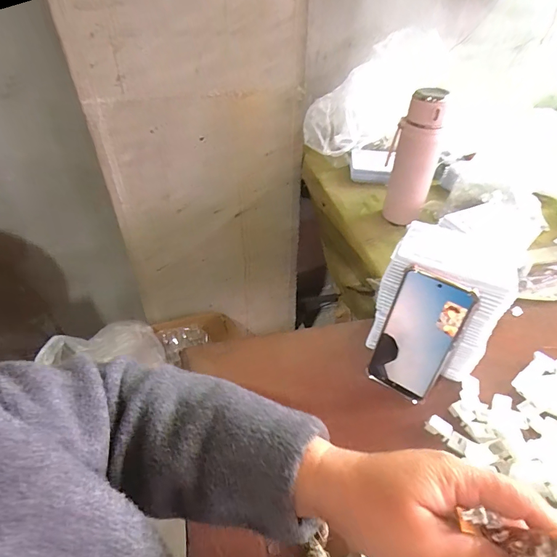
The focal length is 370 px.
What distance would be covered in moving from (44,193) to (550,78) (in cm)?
162.3

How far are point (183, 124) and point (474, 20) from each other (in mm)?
910

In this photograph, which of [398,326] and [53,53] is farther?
[53,53]

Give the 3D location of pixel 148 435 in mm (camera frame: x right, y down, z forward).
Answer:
(-92, 111, 265)

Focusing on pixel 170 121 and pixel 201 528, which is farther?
pixel 170 121

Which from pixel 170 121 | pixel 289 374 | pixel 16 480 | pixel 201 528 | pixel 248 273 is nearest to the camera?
pixel 16 480

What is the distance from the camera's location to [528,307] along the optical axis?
1.978 ft

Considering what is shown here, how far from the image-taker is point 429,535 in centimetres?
18.9

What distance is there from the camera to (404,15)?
3.548 feet

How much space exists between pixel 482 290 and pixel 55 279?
118.3 cm

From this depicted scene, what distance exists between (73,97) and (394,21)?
0.899 metres

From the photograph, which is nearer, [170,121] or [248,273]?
[170,121]

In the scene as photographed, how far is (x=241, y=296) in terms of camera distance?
112.1 centimetres

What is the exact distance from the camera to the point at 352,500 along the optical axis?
8.03 inches

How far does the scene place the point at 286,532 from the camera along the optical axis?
239 mm

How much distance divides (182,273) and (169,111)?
41.4cm

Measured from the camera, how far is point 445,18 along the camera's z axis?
44.85 inches

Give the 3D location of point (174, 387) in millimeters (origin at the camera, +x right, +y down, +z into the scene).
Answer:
(-82, 85, 294)

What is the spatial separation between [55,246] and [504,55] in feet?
5.013

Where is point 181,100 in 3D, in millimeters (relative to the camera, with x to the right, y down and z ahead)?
(-201, -370, 775)

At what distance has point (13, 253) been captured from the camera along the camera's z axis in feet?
3.539

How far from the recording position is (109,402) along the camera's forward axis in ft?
0.917

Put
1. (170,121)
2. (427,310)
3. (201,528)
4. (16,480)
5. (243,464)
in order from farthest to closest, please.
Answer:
(170,121) > (427,310) > (201,528) > (243,464) > (16,480)
